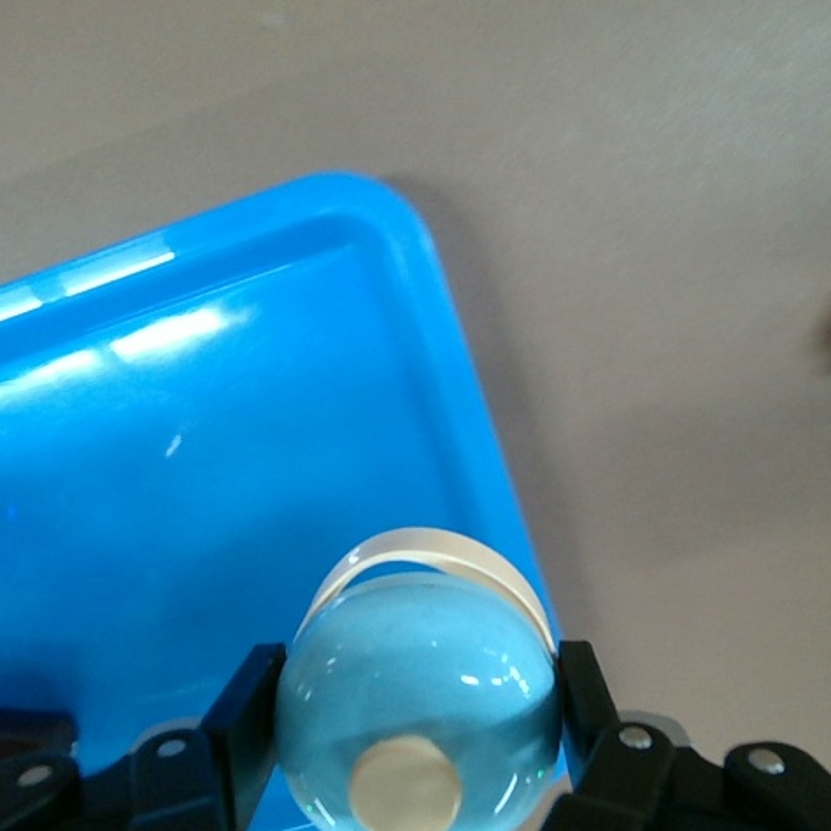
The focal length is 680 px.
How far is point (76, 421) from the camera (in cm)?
28.6
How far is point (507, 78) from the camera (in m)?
0.253
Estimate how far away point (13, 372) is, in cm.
28.3
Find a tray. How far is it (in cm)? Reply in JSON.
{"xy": [477, 439], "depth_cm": 25.3}
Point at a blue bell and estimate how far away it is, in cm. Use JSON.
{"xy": [418, 705], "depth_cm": 11.9}
